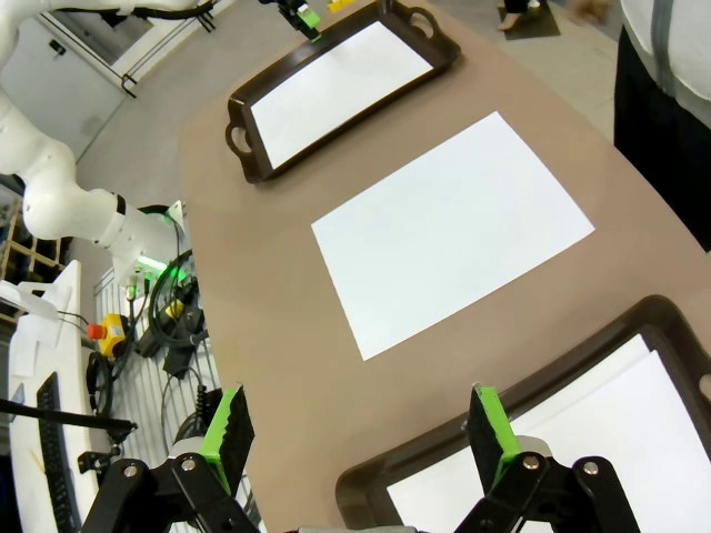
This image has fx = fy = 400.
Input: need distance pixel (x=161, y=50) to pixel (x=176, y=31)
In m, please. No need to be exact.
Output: I get 0.3 m.
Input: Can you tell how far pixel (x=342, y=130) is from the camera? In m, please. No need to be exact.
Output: Its depth is about 0.6 m.
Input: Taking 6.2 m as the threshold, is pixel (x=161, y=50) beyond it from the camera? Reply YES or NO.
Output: NO
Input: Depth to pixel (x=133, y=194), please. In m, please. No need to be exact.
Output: It's 2.6 m away.
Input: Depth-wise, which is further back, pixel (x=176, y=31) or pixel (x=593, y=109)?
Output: Pixel (x=176, y=31) is further away.
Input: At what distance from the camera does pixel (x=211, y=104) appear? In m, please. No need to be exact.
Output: Looks like 0.8 m.
